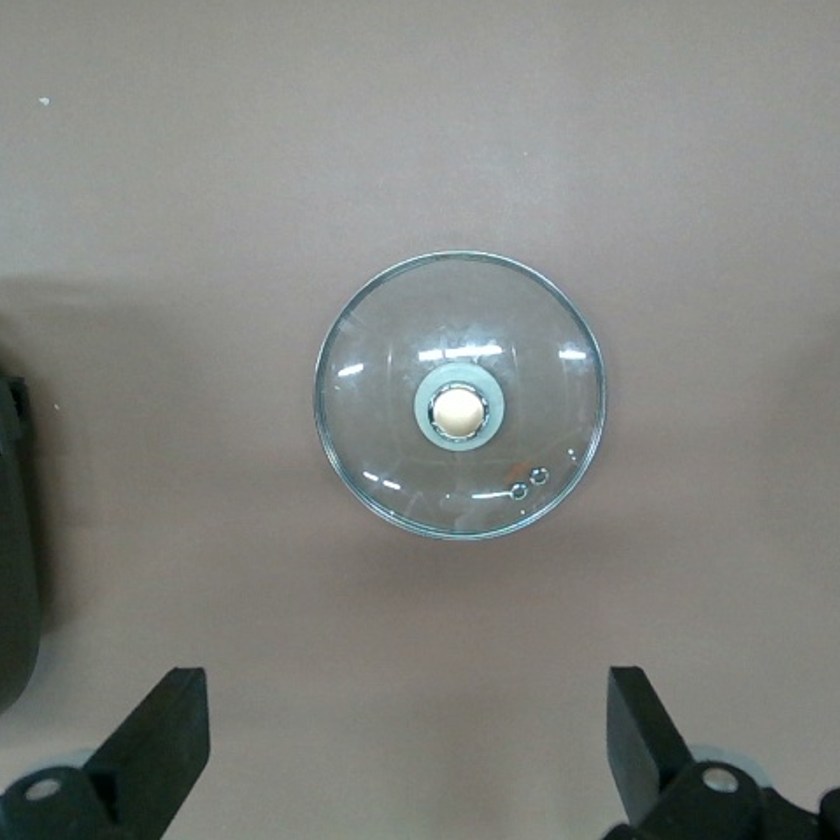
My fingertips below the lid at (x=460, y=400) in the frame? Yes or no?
Yes

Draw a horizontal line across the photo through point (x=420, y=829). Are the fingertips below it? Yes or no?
No

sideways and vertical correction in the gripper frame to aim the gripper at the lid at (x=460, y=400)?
1.5 centimetres to the right / 5.1 centimetres up

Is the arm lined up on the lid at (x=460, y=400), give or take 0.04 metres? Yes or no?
No

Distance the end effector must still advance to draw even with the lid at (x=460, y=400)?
35.3 centimetres

